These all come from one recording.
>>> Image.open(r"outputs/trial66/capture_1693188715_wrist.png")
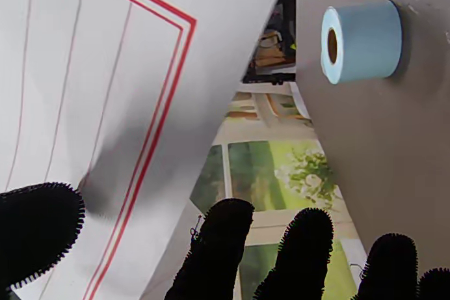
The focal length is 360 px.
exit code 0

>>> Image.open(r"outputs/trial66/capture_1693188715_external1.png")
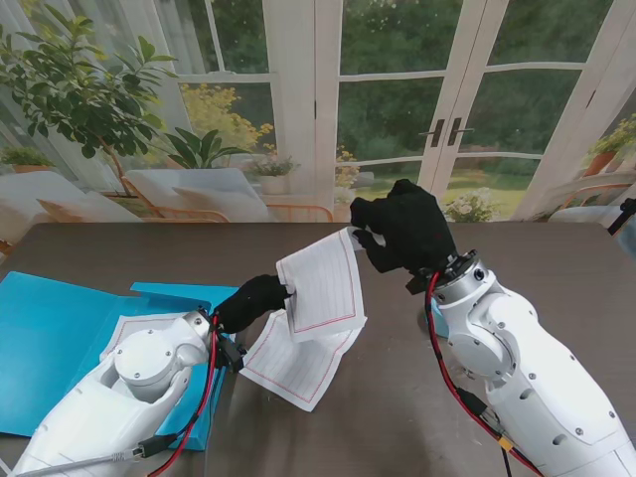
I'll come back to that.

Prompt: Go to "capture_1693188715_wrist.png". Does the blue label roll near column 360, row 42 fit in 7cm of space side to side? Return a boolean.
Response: False

